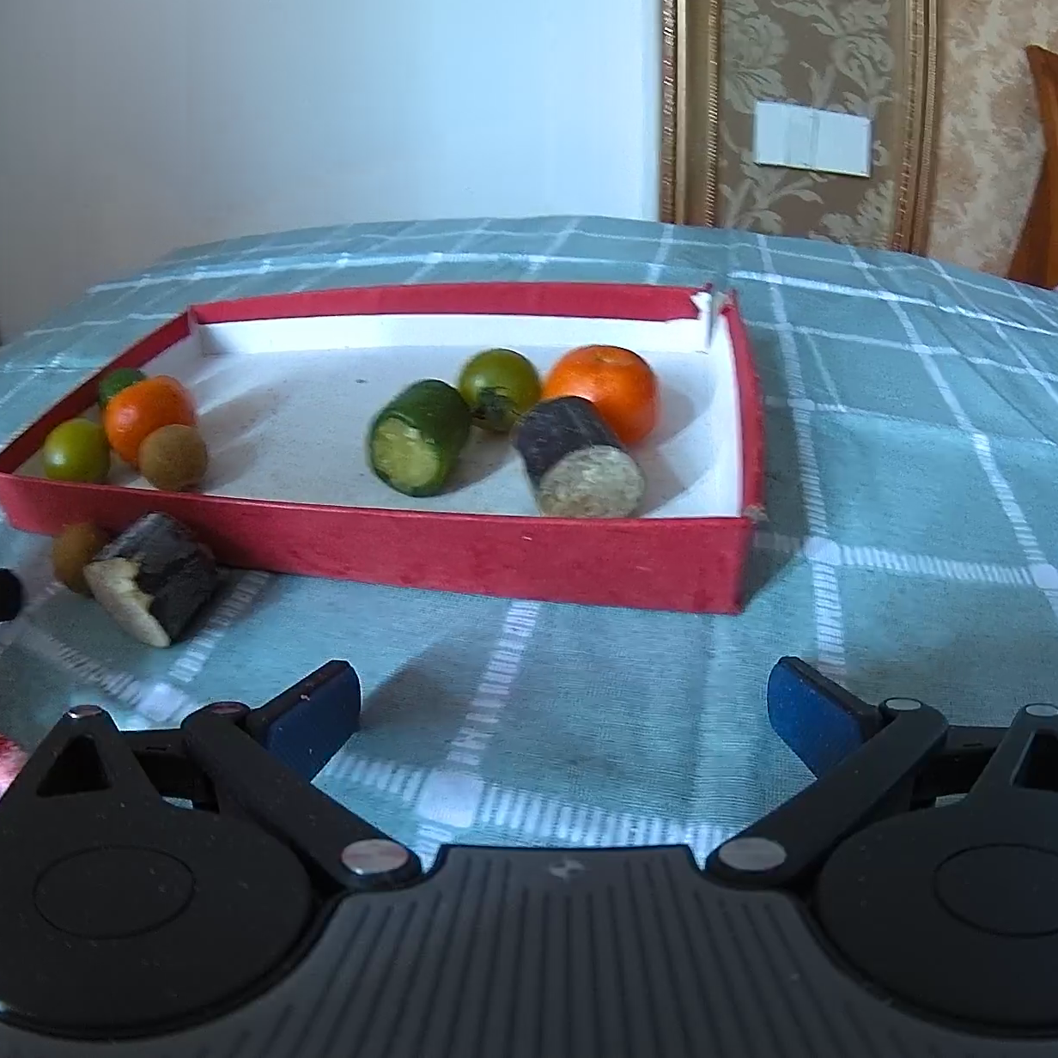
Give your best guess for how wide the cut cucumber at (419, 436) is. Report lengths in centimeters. It measures about 3.3 centimeters.
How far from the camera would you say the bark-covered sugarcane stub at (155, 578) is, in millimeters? 159 millimeters, roughly.
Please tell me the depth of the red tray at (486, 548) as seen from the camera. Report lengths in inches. The camera is 6.7 inches from the red tray at (486, 548).
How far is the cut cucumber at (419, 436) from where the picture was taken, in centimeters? It's roughly 21.5 centimeters from the lens.
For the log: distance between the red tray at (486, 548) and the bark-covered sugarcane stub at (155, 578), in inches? About 3.9 inches, straight-line.
